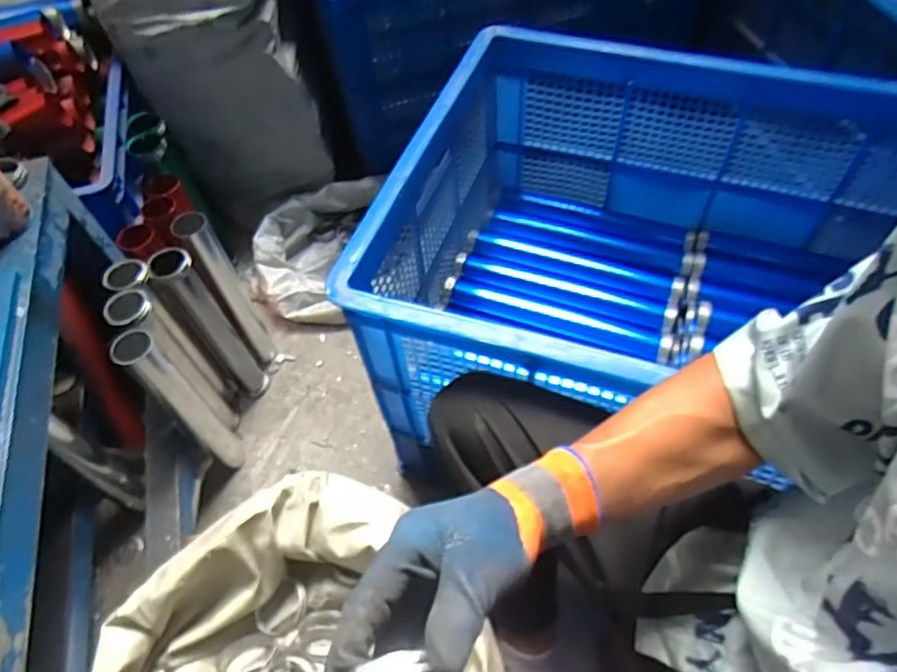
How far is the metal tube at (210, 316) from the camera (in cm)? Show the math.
Edge pixels: (160, 251), (254, 397)
Physical span: about 29.8 cm
Apparent span = sqrt((254 - 160)^2 + (397 - 251)^2) = 174 px
Focal length: about 600 px
Distance from the camera = focal length * physical span / apparent span = 600 * 29.8 / 174 = 102.8 cm
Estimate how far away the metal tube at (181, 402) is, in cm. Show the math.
Edge pixels: (116, 336), (245, 458)
Physical span: about 27.8 cm
Apparent span = sqrt((245 - 116)^2 + (458 - 336)^2) = 178 px
Distance from the camera = focal length * physical span / apparent span = 600 * 27.8 / 178 = 93.7 cm
